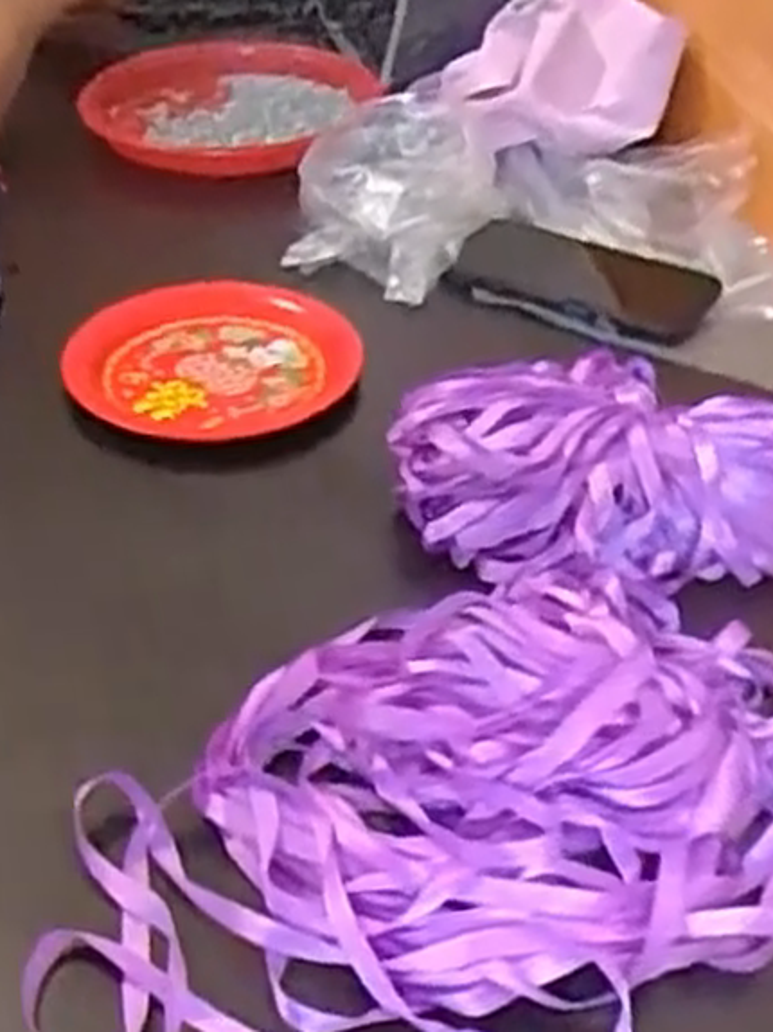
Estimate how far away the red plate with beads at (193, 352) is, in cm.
76.7
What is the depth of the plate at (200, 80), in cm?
107.9
